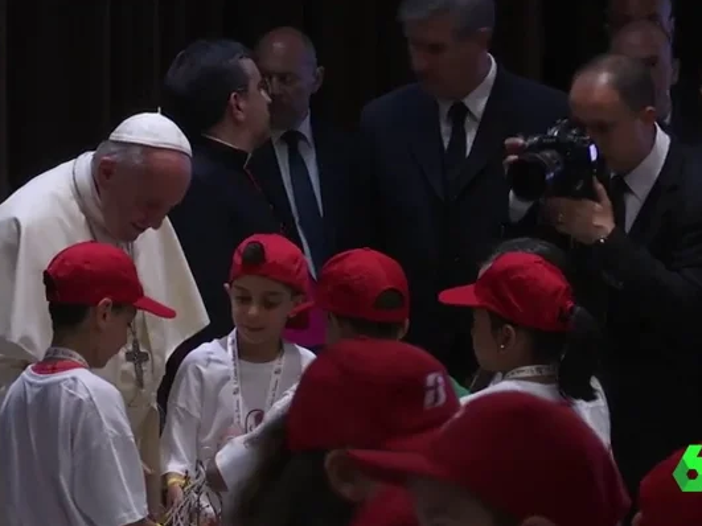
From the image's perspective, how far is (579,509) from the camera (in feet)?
10.1

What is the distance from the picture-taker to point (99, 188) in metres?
6.15

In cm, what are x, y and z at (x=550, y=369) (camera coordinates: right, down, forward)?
(33, 17, 543)

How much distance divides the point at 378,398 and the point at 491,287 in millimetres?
1936

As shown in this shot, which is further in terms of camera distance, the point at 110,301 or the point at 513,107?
the point at 513,107

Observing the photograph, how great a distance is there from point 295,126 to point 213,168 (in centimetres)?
110

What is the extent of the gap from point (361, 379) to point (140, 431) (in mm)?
2707

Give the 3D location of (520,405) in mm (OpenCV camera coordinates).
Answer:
(158, 133, 3116)

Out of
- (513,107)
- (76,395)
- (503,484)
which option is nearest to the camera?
(503,484)

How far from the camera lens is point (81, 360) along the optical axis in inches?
213

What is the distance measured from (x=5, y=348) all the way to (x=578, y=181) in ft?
3.56

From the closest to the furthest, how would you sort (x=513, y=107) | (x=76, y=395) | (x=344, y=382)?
(x=344, y=382) < (x=76, y=395) < (x=513, y=107)

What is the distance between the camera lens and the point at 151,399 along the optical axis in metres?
6.28

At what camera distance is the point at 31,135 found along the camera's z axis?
8370 millimetres

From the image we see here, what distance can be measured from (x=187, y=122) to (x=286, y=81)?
100 centimetres

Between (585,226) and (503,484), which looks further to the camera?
(585,226)

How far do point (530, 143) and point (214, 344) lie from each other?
2.29ft

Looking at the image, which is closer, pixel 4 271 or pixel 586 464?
pixel 586 464

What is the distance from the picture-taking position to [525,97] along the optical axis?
7.00m

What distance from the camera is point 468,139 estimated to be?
6978 millimetres

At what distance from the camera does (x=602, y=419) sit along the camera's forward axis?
17.9 ft

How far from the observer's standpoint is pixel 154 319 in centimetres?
635

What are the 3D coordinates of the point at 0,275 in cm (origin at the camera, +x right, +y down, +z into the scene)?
(-63, 2, 602)
